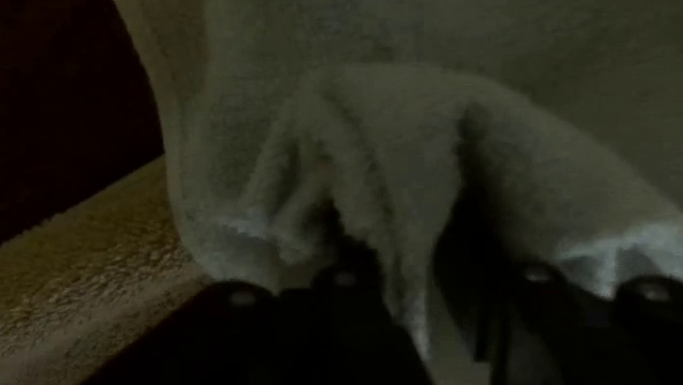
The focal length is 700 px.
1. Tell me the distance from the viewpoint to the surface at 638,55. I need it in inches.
6.4
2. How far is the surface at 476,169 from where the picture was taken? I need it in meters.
0.147
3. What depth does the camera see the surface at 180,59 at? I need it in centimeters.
17.0
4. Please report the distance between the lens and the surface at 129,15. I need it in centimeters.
16.9
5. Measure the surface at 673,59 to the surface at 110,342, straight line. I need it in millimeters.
191
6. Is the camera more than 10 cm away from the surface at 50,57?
yes
